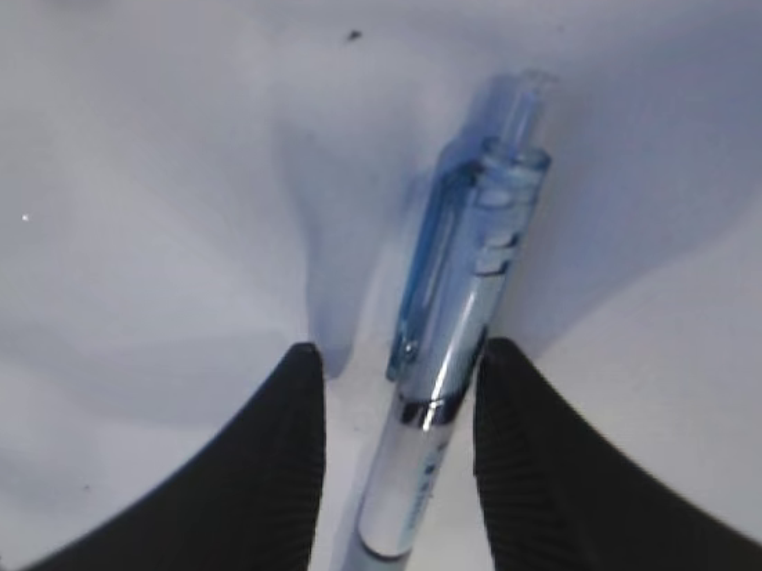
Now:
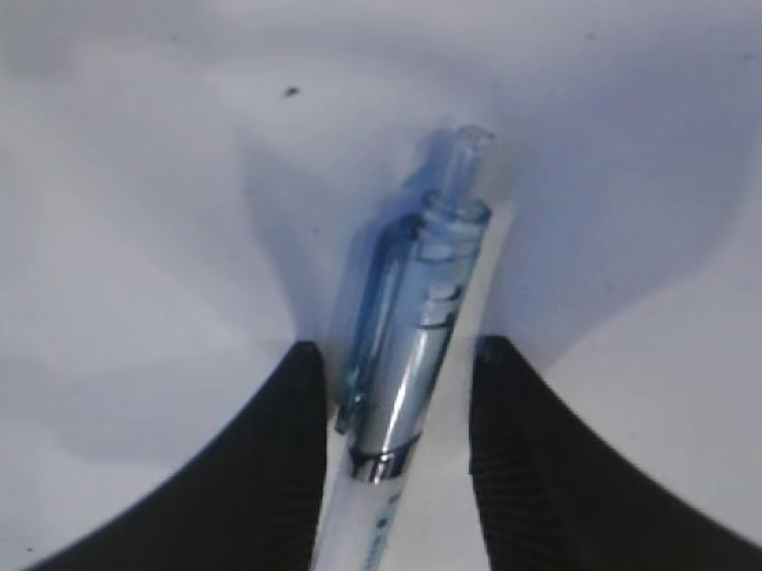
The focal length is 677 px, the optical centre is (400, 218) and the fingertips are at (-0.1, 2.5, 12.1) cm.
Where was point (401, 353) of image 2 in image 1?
[454, 301]
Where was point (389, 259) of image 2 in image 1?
[445, 207]
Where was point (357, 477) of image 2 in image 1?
[407, 423]
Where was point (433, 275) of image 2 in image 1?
[490, 222]
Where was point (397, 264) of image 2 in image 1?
[452, 213]
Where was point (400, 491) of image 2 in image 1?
[448, 439]
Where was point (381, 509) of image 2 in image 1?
[430, 455]
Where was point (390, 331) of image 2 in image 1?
[444, 279]
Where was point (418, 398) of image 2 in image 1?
[469, 347]
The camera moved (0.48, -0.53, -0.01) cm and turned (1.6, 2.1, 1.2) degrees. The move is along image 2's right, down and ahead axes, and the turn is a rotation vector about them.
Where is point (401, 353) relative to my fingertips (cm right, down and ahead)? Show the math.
In image 1: (454, 301)
Lens distortion: small
Without the rotation = (454, 301) rotated by (-1.6, -2.1, -1.2) degrees = (431, 319)
Shift in y = 319 - 353 = -34 px
Pixels from centre = 319 - 218 = 101 px
Depth = (focal length · move down - pixels from centre · move ahead) / shift = (677 · (-0.53) - 101 · (-0.01)) / (-34) = (-358.81 - (-1.01)) / (-34) = -357.8 / (-34) = 10.5 cm
Right of the camera = (x - centre x) · depth / focal length = (401 - 400) · 10.5 / 677 = 0.0 cm
Down from the camera = (y - centre y) · depth / focal length = (353 - 218) · 10.5 / 677 = 2.1 cm
Offset = (right, down, depth) - fingertips = (0.0, 2.1, 10.5) - (-0.1, 2.5, 12.1) = (0.1, -0.4, -1.6) cm
Between the fingers? maybe
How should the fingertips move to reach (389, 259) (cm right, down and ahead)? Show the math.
In image 1: (445, 207)
Lens distortion: small
Without the rotation = (445, 207) rotated by (-1.6, -2.1, -1.2) degrees = (420, 225)
Shift in y = 225 - 259 = -34 px
Pixels from centre = 225 - 218 = 7 px
Depth = (focal length · move down - pixels from centre · move ahead) / shift = (677 · (-0.53) - 7 · (-0.01)) / (-34) = (-358.81 - (-0.07)) / (-34) = -358.74 / (-34) = 10.6 cm
Right of the camera = (x - centre x) · depth / focal length = (389 - 400) · 10.6 / 677 = -0.2 cm
Down from the camera = (y - centre y) · depth / focal length = (259 - 218) · 10.6 / 677 = 0.6 cm
Offset = (right, down, depth) - fingertips = (-0.2, 0.6, 10.6) - (-0.1, 2.5, 12.1) = (-0.1, -1.9, -1.5) cm
Between the fingers? no
